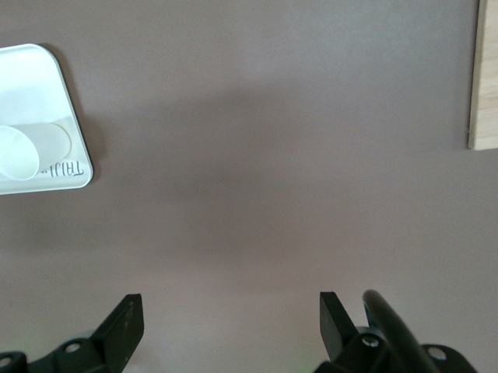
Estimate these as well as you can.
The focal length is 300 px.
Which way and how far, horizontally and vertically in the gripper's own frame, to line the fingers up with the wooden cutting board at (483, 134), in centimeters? Right by 31.9 cm, then up by 10.3 cm
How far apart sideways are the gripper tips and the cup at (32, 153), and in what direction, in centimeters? Left by 31.0 cm
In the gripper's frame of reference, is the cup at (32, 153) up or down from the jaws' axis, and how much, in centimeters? Up by 7.8 cm
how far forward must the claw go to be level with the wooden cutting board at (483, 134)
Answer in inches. 9.4 in
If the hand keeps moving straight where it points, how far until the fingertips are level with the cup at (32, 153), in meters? 0.291 m
